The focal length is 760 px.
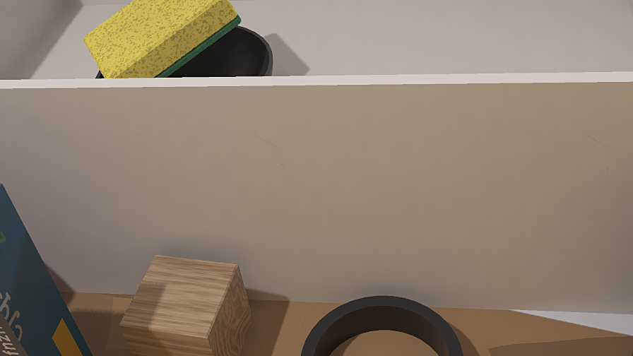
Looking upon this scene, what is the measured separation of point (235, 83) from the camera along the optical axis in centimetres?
38.0

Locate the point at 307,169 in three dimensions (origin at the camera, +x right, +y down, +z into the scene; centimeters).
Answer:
(-0.5, -0.4, 41.0)

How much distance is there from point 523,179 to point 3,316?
10.44 inches

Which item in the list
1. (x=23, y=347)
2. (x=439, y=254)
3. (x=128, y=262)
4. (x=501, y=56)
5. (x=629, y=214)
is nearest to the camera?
(x=23, y=347)

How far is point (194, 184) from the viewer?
430 millimetres

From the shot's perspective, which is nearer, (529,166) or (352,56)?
(529,166)

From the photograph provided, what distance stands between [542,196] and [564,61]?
28.7cm

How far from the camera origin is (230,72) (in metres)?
0.667

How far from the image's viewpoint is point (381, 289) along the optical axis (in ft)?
1.540

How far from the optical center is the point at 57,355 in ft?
1.318

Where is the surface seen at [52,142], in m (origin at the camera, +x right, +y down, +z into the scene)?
(-0.148, -0.020, 0.423)

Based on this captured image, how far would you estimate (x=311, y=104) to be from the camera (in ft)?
1.246

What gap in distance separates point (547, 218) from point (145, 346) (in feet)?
0.774

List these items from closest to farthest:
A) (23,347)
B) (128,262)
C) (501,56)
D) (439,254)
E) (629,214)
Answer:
(23,347) → (629,214) → (439,254) → (128,262) → (501,56)

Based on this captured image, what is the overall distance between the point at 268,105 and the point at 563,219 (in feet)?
0.558

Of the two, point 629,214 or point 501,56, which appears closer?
point 629,214

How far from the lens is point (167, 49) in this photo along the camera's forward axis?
57.4 cm

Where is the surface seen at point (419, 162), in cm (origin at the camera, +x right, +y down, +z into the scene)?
(5.4, -0.8, 39.5)

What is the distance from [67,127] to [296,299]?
0.179 metres

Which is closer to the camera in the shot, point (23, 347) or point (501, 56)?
point (23, 347)

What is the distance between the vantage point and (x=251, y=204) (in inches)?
17.11

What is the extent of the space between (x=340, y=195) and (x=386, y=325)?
0.314 feet

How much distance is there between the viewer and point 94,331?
1.607 feet
